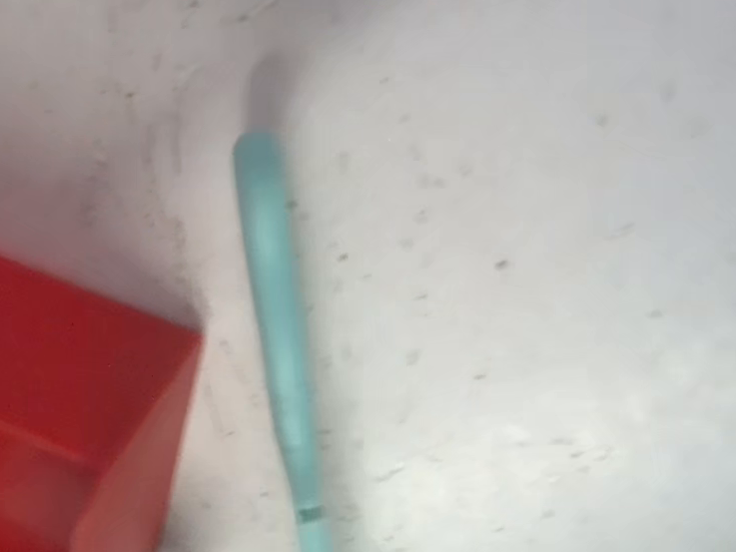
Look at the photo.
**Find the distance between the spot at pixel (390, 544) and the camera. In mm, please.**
I'd estimate 191 millimetres.

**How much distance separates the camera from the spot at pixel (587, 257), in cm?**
It's 15 centimetres away.

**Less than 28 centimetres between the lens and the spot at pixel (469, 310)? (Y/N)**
Y

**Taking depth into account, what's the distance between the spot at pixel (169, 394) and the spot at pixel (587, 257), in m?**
Around 0.09 metres.

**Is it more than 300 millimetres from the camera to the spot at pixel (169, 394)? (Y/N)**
N

